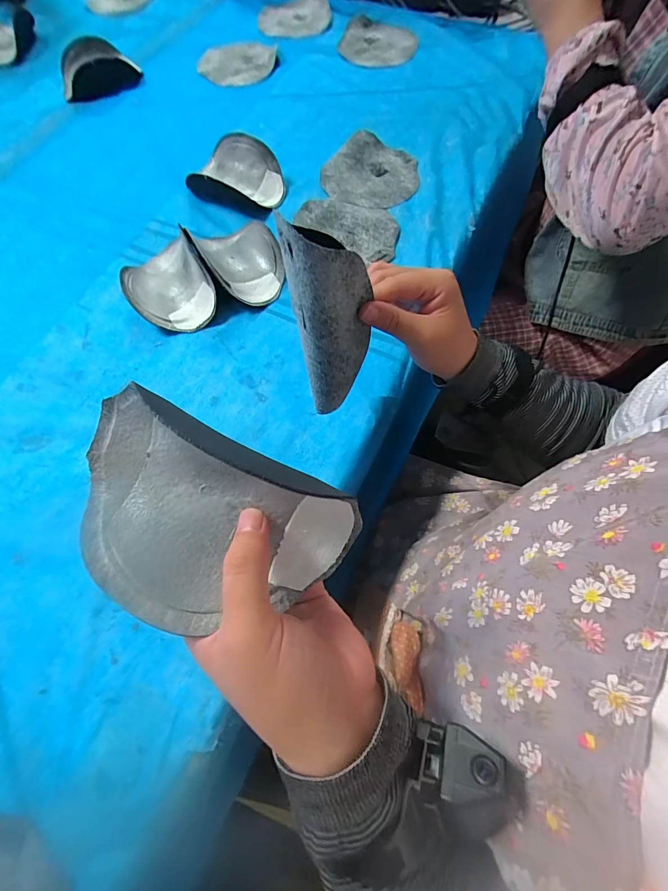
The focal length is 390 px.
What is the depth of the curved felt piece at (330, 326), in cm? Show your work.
Edge pixels: (278, 213), (323, 415)
Actual span ≈ 15.1 cm
Span in pixels = √((323 − 278)² + (415 − 213)²) = 207 px
Distance = focal length × actual span / span in pixels = 390 × 15.1 / 207 = 28.4 cm
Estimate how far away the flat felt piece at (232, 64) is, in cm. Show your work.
Edge pixels: (197, 64), (278, 64)
Actual span ≈ 14.2 cm
Span in pixels = 278 − 197 = 81 px
Distance = focal length × actual span / span in pixels = 390 × 14.2 / 81 = 68.4 cm
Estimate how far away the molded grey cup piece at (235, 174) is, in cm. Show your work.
Edge pixels: (216, 144), (281, 203)
Actual span ≈ 12.3 cm
Span in pixels = √((281 − 216)² + (203 − 144)²) = 88 px
Distance = focal length × actual span / span in pixels = 390 × 12.3 / 88 = 54.5 cm
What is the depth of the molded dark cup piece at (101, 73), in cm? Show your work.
Edge pixels: (61, 72), (142, 72)
Actual span ≈ 13.5 cm
Span in pixels = 142 − 61 = 81 px
Distance = focal length × actual span / span in pixels = 390 × 13.5 / 81 = 65.0 cm
